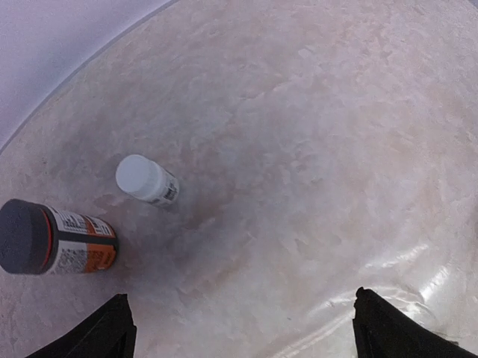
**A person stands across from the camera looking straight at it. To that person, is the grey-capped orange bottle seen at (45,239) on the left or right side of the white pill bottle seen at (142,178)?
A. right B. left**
A. right

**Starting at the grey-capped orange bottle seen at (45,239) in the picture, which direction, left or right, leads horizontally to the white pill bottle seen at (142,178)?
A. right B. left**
A. right

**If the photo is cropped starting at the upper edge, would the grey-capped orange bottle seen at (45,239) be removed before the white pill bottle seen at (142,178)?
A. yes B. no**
B. no

